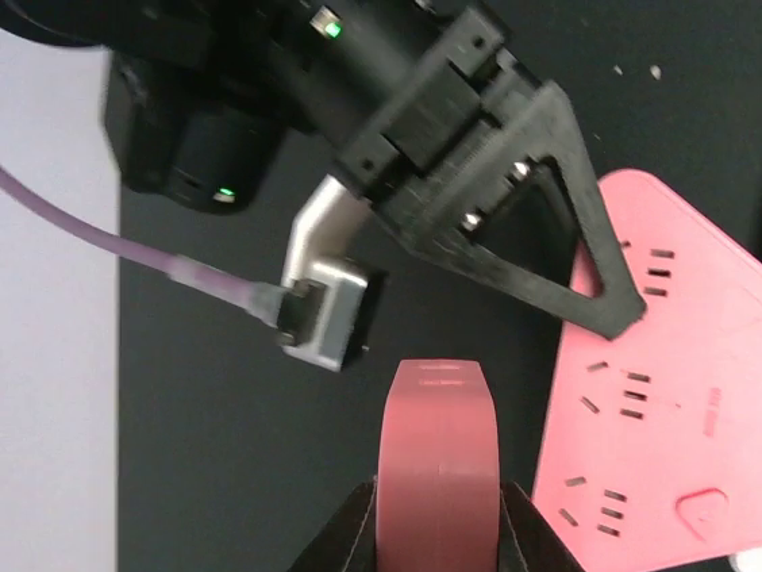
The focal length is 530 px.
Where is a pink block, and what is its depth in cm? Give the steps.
Location: (437, 514)
Edge pixels: (377, 504), (499, 504)
Size in the image = 499 - 377 = 122 px
True size: about 1.7 cm
Depth = focal length * true size / size in the image = 530 * 1.7 / 122 = 7.4 cm
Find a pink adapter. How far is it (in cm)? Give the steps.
Location: (704, 438)
Edge pixels: (699, 214), (699, 559)
Size in the image = 559 - 214 = 345 px
True size: about 11.1 cm
Depth = focal length * true size / size in the image = 530 * 11.1 / 345 = 17.1 cm
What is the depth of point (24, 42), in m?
0.47
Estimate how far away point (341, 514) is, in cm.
7.9
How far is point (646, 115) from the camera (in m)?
0.24
